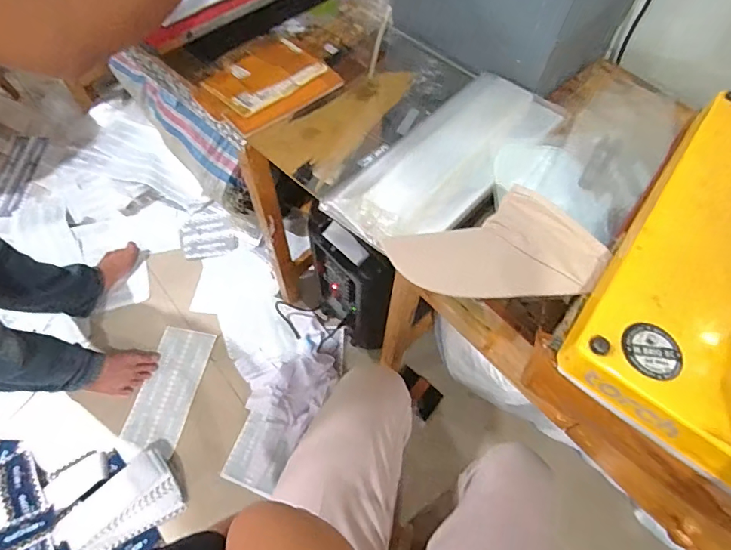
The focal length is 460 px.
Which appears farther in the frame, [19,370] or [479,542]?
[19,370]

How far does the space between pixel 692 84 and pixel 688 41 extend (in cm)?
6.8

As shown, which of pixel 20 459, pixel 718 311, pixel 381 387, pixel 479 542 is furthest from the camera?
pixel 20 459

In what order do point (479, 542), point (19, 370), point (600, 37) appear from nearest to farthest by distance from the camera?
point (479, 542), point (600, 37), point (19, 370)

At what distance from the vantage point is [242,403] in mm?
1221

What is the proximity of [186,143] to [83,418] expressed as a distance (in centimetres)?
79.1

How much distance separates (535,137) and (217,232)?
43.12 inches

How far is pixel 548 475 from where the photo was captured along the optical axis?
67.0cm

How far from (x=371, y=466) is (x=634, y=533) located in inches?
34.72

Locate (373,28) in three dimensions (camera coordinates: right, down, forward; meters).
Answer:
(0.013, -0.442, 0.817)

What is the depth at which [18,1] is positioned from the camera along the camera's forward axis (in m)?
0.414

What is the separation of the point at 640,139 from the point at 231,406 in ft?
3.565

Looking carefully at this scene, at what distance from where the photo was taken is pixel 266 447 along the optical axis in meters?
1.170

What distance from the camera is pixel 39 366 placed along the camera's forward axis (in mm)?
1003

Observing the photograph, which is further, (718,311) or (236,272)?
(236,272)

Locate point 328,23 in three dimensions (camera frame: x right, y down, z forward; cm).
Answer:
(-6.6, -44.6, 80.7)

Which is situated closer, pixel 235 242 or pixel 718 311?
pixel 718 311

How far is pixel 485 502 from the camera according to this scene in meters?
0.610

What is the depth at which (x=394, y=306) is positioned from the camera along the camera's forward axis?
2.953 feet

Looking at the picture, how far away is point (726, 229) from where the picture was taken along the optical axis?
15.46 inches

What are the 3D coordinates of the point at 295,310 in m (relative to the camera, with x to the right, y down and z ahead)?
(-0.206, 0.104, 1.340)

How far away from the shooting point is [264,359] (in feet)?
4.179

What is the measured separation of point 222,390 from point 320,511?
76.1 cm
